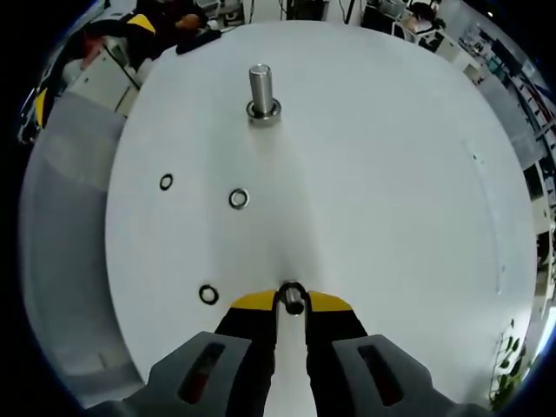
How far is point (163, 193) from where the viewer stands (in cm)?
16.1

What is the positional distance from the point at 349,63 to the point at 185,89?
26.7 cm

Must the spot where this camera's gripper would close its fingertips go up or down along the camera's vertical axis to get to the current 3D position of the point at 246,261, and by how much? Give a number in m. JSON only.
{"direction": "up", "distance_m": 0.022}

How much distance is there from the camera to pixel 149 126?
0.610 ft

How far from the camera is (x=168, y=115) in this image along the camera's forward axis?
0.619 feet

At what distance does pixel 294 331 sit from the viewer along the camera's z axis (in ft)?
0.436

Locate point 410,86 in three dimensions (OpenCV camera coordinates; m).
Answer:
(0.229, -0.230, 0.216)

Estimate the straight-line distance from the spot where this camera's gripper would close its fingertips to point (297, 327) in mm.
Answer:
37

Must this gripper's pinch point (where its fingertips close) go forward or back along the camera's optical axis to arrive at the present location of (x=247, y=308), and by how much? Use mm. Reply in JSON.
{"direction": "back", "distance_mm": 45}

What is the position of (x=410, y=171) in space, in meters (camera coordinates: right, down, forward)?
(0.142, -0.047, 0.170)

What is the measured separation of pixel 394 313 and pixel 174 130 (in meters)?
0.315

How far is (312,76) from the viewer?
0.205m

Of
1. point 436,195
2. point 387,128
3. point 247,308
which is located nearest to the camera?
point 247,308

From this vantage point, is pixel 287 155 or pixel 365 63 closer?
pixel 287 155

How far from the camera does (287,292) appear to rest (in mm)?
126

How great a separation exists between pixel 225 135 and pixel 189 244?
4.56 inches

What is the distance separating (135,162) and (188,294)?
176mm

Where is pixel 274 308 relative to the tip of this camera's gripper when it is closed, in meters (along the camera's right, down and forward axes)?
(-0.009, -0.014, -0.043)

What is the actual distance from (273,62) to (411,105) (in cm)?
22.4

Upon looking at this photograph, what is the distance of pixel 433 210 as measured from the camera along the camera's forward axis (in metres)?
0.159

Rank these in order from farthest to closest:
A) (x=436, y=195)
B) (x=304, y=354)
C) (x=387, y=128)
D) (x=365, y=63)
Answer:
(x=365, y=63) → (x=387, y=128) → (x=436, y=195) → (x=304, y=354)

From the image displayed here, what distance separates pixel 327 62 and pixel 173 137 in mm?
253

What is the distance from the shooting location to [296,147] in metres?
0.173

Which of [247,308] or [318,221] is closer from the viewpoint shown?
[247,308]

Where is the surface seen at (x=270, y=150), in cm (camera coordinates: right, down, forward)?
(-1.3, -6.0, 17.2)

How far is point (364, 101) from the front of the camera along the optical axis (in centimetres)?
19.4

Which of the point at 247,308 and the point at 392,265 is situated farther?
the point at 392,265
